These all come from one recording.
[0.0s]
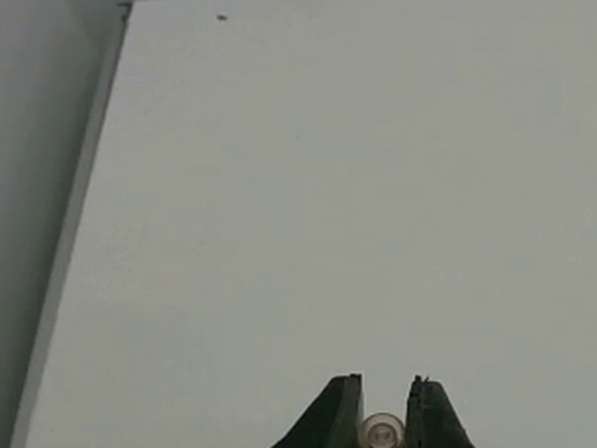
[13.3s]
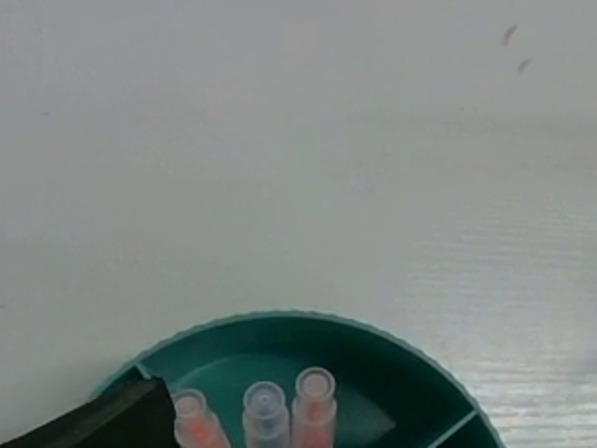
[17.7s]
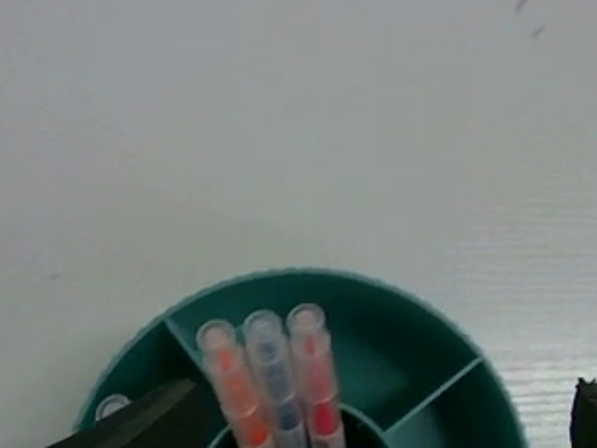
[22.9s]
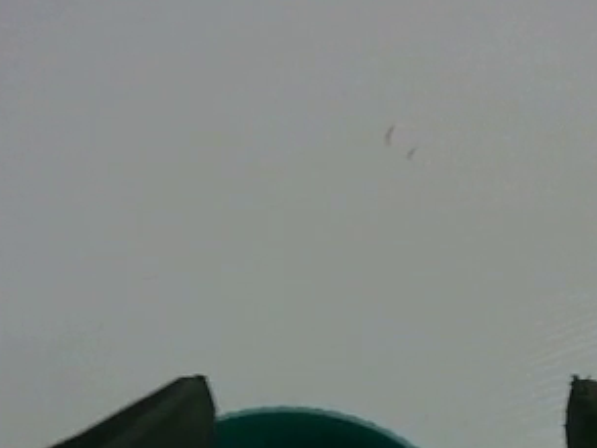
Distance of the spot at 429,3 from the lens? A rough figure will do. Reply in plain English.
About 46 centimeters from the camera.

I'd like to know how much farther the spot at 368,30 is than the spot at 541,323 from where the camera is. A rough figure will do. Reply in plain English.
11 centimeters more distance.

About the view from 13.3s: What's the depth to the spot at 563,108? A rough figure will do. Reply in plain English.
I'd say 36 centimeters.

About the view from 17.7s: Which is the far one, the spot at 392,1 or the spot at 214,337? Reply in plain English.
It would be the spot at 392,1.

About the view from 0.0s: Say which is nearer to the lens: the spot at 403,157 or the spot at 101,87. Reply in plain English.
Closer: the spot at 403,157

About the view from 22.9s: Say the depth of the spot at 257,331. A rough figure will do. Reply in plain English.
I'd estimate 36 centimeters.

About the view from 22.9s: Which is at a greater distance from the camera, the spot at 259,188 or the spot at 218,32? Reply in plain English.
The spot at 218,32, I'd say.

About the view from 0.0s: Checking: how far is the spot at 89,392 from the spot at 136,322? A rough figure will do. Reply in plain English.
Approximately 5 centimeters.

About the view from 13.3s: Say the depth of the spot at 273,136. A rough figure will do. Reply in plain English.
It's roughly 35 centimeters from the lens.

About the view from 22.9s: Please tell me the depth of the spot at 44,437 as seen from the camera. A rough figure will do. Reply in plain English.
36 centimeters or so.

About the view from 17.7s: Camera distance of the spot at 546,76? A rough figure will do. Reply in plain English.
The depth is 37 centimeters.

